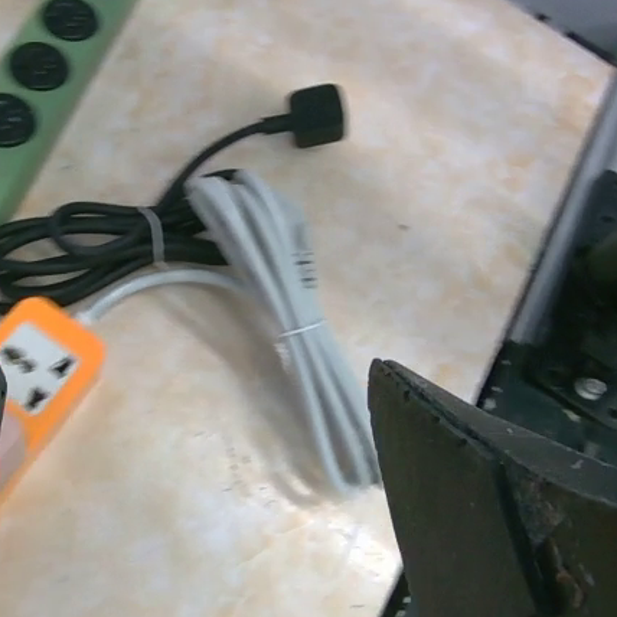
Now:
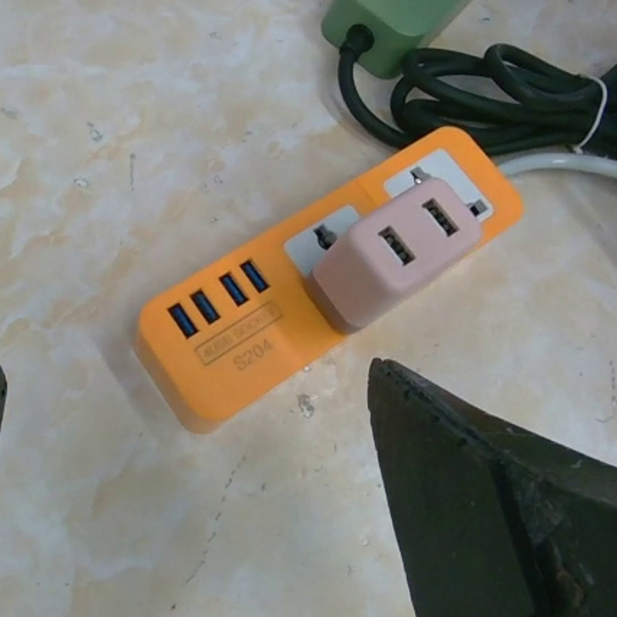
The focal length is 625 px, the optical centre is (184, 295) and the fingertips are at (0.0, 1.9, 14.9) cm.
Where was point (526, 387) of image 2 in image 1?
[160, 486]
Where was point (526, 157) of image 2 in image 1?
[117, 289]
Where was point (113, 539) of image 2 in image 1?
out of view
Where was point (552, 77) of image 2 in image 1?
[118, 214]
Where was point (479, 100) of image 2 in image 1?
[48, 263]
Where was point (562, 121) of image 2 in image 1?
[132, 254]
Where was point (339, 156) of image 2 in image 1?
out of view
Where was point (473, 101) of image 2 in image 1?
[45, 268]
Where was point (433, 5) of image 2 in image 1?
[0, 185]
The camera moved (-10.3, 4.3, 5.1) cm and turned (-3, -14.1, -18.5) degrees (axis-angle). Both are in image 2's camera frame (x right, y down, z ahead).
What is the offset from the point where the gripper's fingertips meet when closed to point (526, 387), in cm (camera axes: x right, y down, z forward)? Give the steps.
In image 1: (160, 486)
Lens distortion: small
Corrected for the turn = (160, 486) rotated by (3, 14.1, 18.5) degrees = (258, 460)
Parallax in x = 258 − 526 = -268 px
Pixels from centre = 258 − 184 = 74 px
Depth = (focal length × move right − pixels from centre × move ahead) ÷ parallax = (625 × (-10.3) − 74 × 5.1) ÷ (-268) = (-6437.5 − 377.4) ÷ (-268) = -6814.9 ÷ (-268) = 25.4 cm
Right of the camera = (x − centre x) × depth ÷ focal length = (526 − 184) × 25.4 ÷ 625 = 13.9 cm
Down from the camera = (y − centre y) × depth ÷ focal length = (387 − 295) × 25.4 ÷ 625 = 3.7 cm
From the fingertips = (right, down, depth) − fingertips = (13.9, 3.7, 25.4) − (0.0, 1.9, 14.9) = (13.9, 1.8, 10.5) cm
Between the fingers? no
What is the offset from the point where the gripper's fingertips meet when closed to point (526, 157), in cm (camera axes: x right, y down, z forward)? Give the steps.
In image 1: (117, 289)
Lens distortion: small
Corrected for the turn = (117, 289) rotated by (3, 14.1, 18.5) degrees = (280, 260)
Parallax in x = 280 − 526 = -246 px
Pixels from centre = 280 − 184 = 96 px
Depth = (focal length × move right − pixels from centre × move ahead) ÷ parallax = (625 × (-10.3) − 96 × 5.1) ÷ (-246) = (-6437.5 − 489.6) ÷ (-246) = -6927.1 ÷ (-246) = 28.2 cm
Right of the camera ≈ 15.6 cm
Down from the camera ≈ -6.3 cm
From the fingertips = (right, down, depth) − fingertips = (15.6, -6.3, 28.2) − (0.0, 1.9, 14.9) = (15.6, -8.2, 13.3) cm
Between the fingers? no
